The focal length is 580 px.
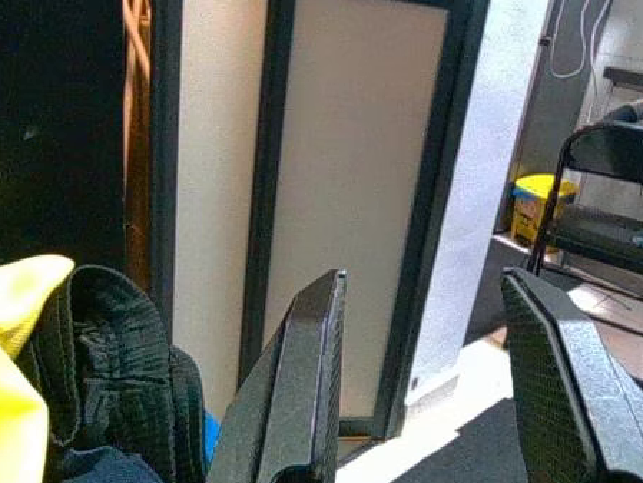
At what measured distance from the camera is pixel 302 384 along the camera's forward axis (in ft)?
0.26

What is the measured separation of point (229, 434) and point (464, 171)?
3.404ft

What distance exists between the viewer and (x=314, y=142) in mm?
947

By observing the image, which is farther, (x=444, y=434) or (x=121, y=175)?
(x=444, y=434)

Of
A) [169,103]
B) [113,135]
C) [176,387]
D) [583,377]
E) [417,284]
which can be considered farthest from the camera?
[417,284]

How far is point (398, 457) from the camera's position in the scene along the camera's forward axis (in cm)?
118.6

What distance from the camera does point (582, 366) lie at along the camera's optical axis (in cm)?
7.7

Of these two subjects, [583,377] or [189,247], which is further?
[189,247]

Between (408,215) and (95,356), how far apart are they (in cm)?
83.5

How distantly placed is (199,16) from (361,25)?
251 mm

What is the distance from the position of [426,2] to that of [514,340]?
2.937 feet

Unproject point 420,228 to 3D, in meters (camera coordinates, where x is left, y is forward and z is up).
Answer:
(-0.187, 1.072, 0.025)

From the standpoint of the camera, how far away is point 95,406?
0.888 ft

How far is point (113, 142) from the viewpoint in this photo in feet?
1.31

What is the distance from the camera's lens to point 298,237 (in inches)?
39.96

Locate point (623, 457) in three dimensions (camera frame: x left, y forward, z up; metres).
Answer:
(-0.035, 0.066, -0.025)

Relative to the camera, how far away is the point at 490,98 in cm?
102.5

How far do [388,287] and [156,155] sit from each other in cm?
53.4

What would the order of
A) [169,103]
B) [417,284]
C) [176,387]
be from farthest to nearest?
[417,284]
[169,103]
[176,387]

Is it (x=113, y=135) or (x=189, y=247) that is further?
(x=189, y=247)

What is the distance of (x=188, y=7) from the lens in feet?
2.50

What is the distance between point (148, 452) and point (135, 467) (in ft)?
0.07

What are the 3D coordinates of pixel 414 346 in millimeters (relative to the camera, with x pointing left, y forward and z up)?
(-192, 1180, -212)
